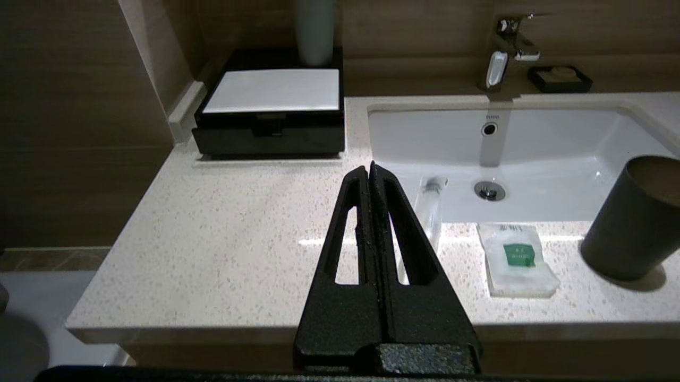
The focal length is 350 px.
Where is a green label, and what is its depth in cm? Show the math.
Pixel: (516, 258)
Opposite edges: (506, 255), (535, 255)
Size in pixels = 535 − 506 = 29 px
Real size ≈ 2.9 cm
Depth = focal length × real size ÷ size in pixels = 350 × 2.9 ÷ 29 = 35.0 cm
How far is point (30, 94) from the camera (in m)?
0.49
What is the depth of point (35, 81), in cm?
47.9
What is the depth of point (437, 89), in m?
0.67
